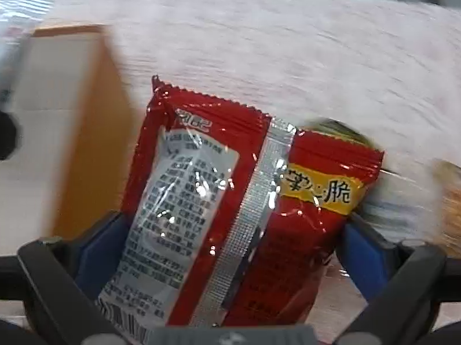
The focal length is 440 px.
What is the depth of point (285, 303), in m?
0.126
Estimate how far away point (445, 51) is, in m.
0.474
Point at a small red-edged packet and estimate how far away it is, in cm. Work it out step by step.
Location: (237, 201)
Edges: (122, 203), (323, 264)
Size in pixels = √((323 - 122)² + (264 - 203)²) = 210 px
Real size ≈ 6.6 cm
Distance = focal length · real size / size in pixels = 440 · 6.6 / 210 = 13.8 cm
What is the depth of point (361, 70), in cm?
46.4
